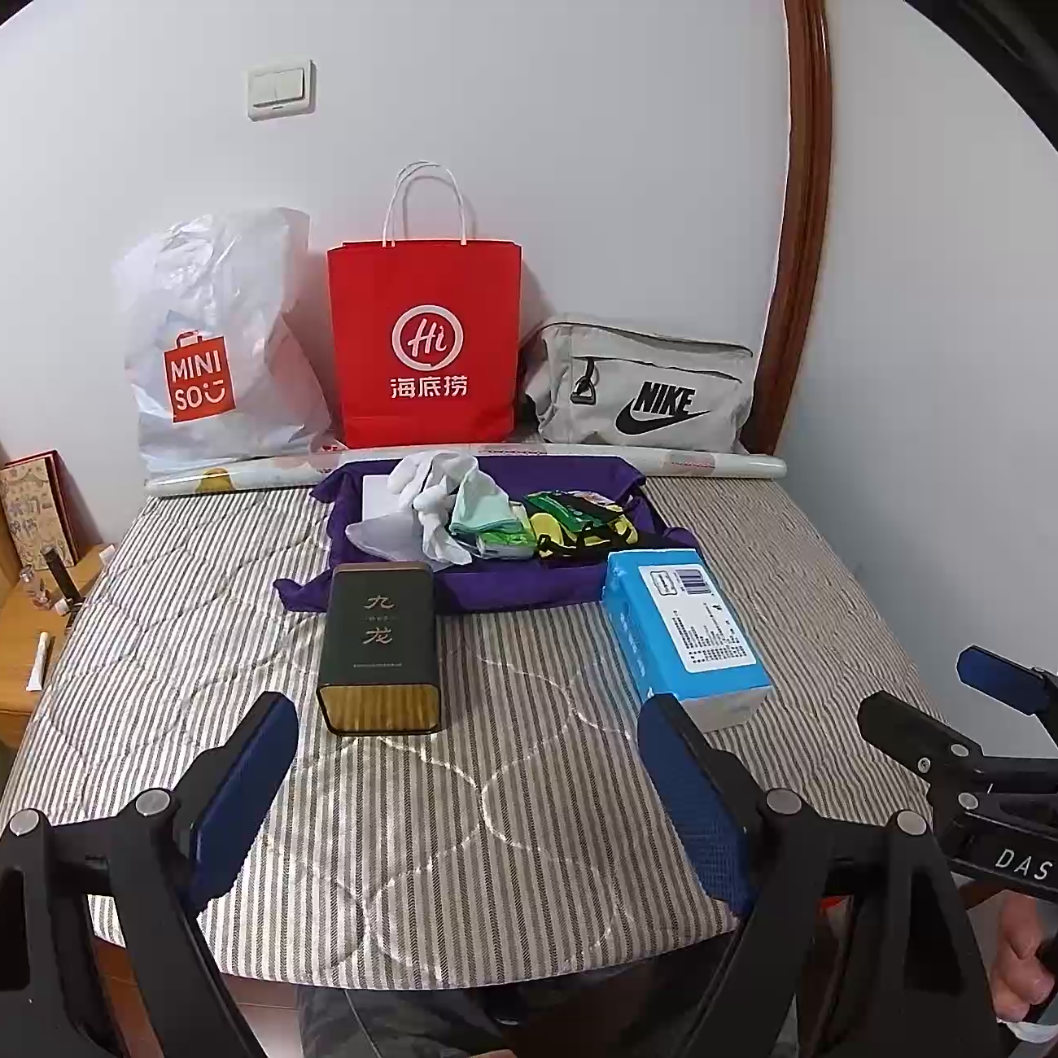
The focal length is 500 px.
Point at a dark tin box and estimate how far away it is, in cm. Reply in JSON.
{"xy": [383, 647], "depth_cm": 32.4}
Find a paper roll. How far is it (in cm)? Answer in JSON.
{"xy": [713, 466], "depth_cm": 62.7}
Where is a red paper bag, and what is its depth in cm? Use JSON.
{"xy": [428, 342], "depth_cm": 56.1}
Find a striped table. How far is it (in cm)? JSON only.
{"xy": [477, 814], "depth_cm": 30.1}
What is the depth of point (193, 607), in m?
0.43
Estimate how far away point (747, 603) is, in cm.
46.1
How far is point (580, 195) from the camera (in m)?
0.55
